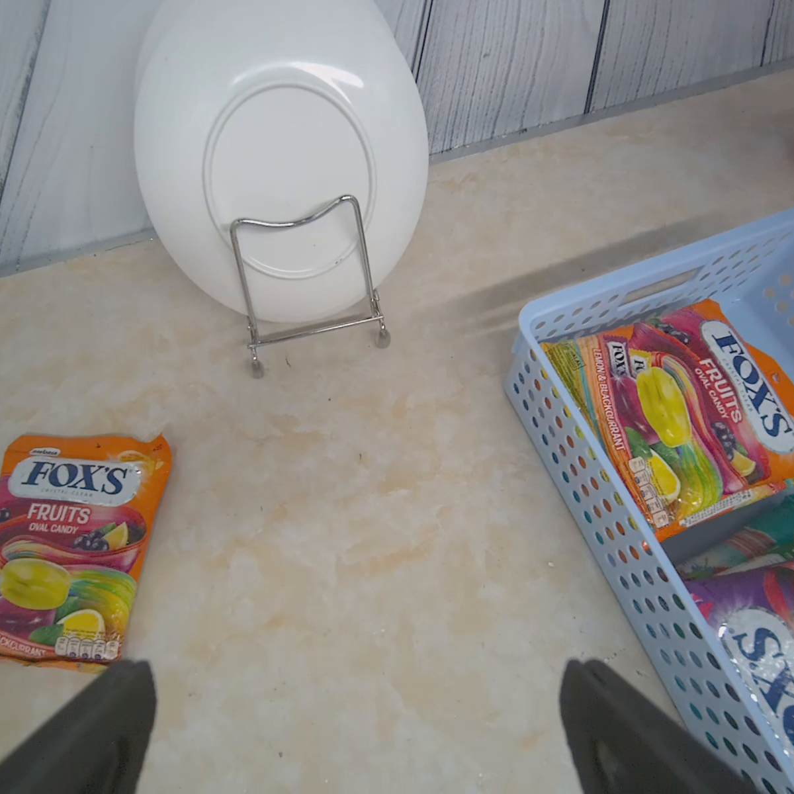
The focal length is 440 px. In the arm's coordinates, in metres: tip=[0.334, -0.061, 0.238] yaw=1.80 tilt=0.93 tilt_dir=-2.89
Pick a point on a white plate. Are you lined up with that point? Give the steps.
White plate: pixel (276, 114)
Spot straight below the gripper: (356, 660)
Gap right in the image ≈ -0.040 m
Gap up in the image ≈ 0.275 m
Image right, in the arm's axes = (cos(yaw), sin(yaw)) = (cos(1.80), sin(1.80)) = (-0.227, 0.974)
Image up, in the arm's axes = (-sin(yaw), cos(yaw)) = (-0.974, -0.227)
Move = gap right * image right + gap up * image up = -0.040 * (-0.227, 0.974) + 0.275 * (-0.974, -0.227) = (-0.259, -0.101) m
Goal = tip + move = (0.334, -0.061) + (-0.259, -0.101) = (0.075, -0.162) m
Distance to move = sqrt((-0.259)^2 + (-0.101)^2) = 0.278 m
Lined up (within 0.02 m)? 0.278 >= 0.02, so no
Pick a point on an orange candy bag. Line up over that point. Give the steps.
Orange candy bag: pixel (47, 593)
Spot straight below the gripper: (356, 660)
Gap right in the image ≈ -0.207 m
Gap up in the image ≈ 0.039 m
Image right, in the arm's axes = (cos(yaw), sin(yaw)) = (cos(1.80), sin(1.80)) = (-0.227, 0.974)
Image up, in the arm's axes = (-sin(yaw), cos(yaw)) = (-0.974, -0.227)
Move = gap right * image right + gap up * image up = -0.207 * (-0.227, 0.974) + 0.039 * (-0.974, -0.227) = (0.009, -0.210) m
Goal = tip + move = (0.334, -0.061) + (0.009, -0.210) = (0.343, -0.271) m
Distance to move = sqrt(0.009^2 + (-0.210)^2) = 0.210 m
Already lined up (within 0.02 m)? 0.210 >= 0.02, so no
